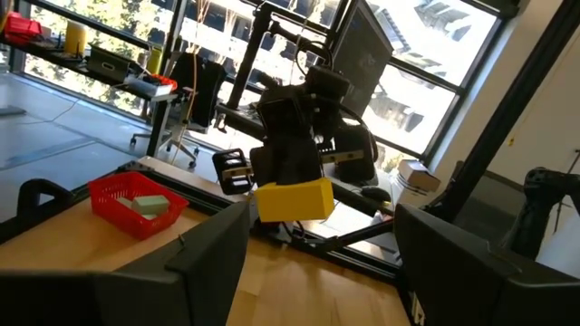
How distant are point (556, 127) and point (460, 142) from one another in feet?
2.657

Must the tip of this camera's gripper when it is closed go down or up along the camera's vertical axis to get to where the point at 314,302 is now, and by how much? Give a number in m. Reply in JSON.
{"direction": "down", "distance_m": 0.250}

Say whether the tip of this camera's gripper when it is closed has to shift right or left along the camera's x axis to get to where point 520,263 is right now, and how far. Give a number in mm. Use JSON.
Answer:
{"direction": "right", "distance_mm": 39}

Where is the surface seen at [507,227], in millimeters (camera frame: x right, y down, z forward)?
(1162, 335, 1566)

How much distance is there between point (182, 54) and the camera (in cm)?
268.0

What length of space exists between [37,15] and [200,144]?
225.0 centimetres

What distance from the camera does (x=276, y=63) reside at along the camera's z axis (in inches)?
125.79

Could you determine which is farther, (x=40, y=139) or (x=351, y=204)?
(x=40, y=139)

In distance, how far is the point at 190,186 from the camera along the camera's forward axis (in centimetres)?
75.7

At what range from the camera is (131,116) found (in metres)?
3.452

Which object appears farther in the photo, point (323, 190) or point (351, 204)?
point (351, 204)

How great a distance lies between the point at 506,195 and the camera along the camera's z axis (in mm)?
1602

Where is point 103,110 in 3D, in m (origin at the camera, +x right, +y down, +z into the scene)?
(-2.277, -0.662, 3.498)

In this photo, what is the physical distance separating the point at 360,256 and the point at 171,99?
202.8 cm

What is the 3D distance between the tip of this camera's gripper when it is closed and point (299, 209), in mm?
176

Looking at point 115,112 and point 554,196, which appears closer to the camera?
point 554,196

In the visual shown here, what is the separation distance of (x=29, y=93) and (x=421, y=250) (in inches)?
170.75

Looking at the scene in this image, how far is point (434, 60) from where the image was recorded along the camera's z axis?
327.1 cm

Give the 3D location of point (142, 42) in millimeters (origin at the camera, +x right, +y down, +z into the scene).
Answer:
(-1680, -1386, 3251)

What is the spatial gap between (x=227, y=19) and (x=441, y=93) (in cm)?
256.1

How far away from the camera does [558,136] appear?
2789mm

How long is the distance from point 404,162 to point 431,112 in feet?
2.171

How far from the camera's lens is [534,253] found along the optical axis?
0.715 m

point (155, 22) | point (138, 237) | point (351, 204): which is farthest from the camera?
point (155, 22)

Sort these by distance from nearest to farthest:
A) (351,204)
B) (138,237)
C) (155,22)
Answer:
(138,237), (351,204), (155,22)

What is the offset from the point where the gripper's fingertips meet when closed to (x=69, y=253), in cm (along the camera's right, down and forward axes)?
(-36.1, 11.8, 34.6)

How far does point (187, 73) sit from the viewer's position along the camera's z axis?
269.3 centimetres
